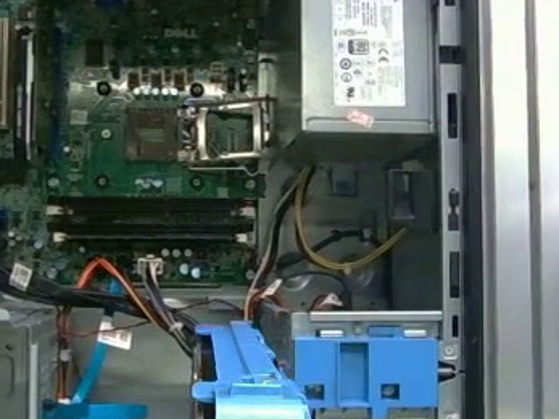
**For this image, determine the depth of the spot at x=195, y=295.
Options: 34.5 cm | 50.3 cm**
50.3 cm

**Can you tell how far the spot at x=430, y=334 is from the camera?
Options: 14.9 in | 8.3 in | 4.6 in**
14.9 in

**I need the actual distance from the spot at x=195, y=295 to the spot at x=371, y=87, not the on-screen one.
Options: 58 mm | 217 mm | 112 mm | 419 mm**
217 mm

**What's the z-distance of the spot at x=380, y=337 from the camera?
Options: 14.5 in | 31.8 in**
14.5 in

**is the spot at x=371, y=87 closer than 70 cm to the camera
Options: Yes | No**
Yes

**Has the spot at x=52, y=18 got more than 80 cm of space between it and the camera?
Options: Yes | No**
No

